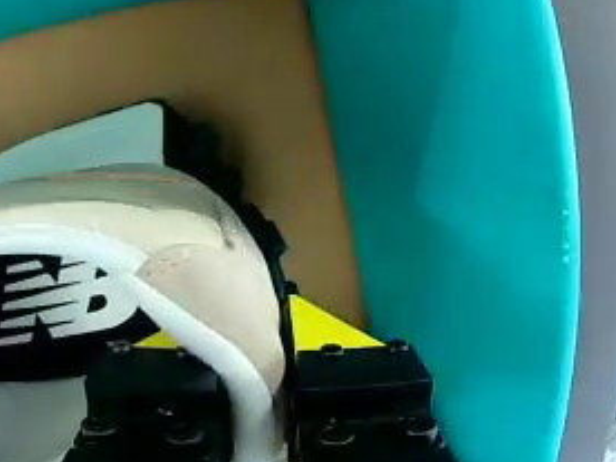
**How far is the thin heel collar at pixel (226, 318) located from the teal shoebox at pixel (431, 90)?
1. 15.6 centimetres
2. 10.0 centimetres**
2

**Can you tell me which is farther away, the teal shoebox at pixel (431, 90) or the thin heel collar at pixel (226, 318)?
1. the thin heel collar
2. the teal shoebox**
2

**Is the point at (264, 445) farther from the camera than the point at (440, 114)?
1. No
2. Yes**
1

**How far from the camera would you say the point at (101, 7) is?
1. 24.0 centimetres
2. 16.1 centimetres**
2

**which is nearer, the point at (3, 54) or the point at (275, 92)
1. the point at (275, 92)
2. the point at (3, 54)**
2

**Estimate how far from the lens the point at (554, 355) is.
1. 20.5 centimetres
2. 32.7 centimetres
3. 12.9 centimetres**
3

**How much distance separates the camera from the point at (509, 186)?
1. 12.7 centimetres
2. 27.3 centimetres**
1

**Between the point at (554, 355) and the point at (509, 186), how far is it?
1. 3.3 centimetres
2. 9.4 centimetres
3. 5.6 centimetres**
3

